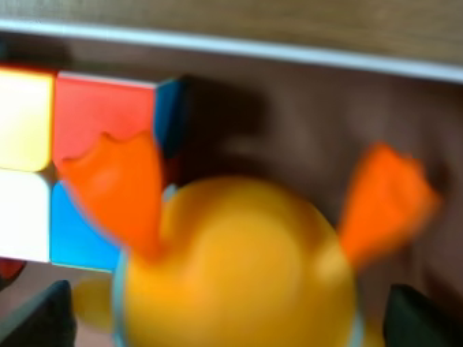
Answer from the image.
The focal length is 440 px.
From the camera's view, which way should the gripper move to get away from the small colour cube near 2,94: left or right?

Right

Someone meant to say 'the left one' of the yellow toy and the small colour cube near 2,94, as the camera sees them, but said 'the right one' by mistake. Which did they intend, the small colour cube near 2,94 or the yellow toy?

The small colour cube

Reading the picture downward from its upper edge, which comes last, the yellow toy or the small colour cube near 2,94?

The yellow toy

